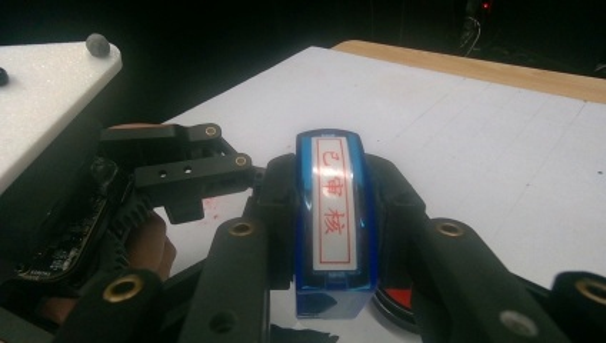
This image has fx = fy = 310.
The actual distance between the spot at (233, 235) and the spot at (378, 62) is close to eighteen inches.
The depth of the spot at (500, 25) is sixty-one inches.
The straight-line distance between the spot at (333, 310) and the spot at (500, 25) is seventy-five inches.
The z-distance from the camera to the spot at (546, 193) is nine inches.
